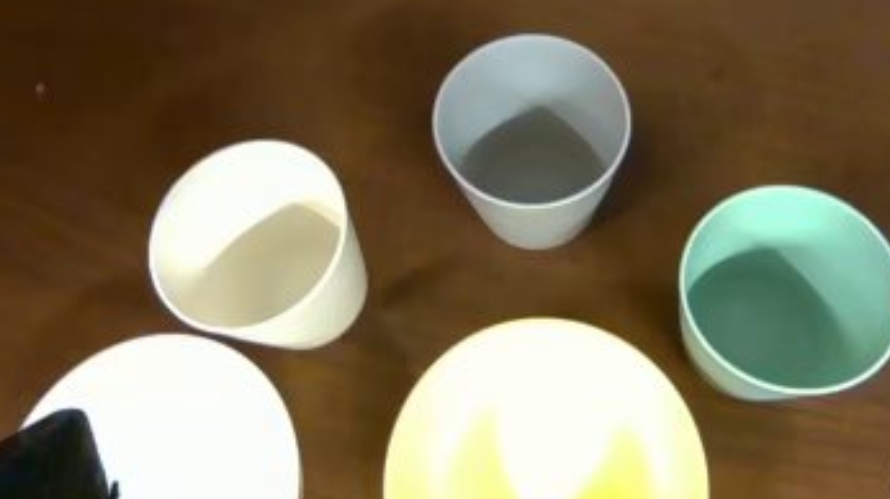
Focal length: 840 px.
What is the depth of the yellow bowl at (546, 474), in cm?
31.9
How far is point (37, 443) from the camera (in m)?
0.083
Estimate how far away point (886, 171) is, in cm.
40.2
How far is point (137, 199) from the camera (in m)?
0.424
